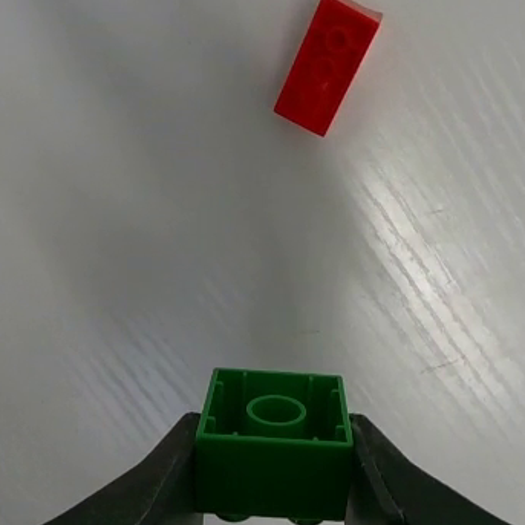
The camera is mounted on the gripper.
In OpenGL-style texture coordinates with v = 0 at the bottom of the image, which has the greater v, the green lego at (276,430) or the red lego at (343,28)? The red lego.
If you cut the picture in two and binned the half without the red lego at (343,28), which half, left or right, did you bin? Left.
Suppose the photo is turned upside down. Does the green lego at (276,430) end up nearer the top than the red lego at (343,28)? Yes.
